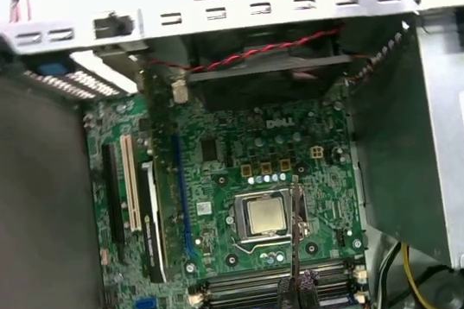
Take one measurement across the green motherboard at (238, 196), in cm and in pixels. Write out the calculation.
Actual size: about 24.5 cm
Opposite edges: (95, 211), (355, 185)
Size in the image = sqrt((355 - 95)^2 + (211 - 185)^2) = 261 px
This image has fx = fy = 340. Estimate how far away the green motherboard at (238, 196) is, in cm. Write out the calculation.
Depth = focal length * actual size / size in the image = 340 * 24.5 / 261 = 31.9 cm
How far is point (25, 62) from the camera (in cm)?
18.4
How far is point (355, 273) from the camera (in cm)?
30.9
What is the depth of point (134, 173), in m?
0.303
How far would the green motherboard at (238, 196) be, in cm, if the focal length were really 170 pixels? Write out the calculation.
Depth = focal length * actual size / size in the image = 170 * 24.5 / 261 = 16.0 cm
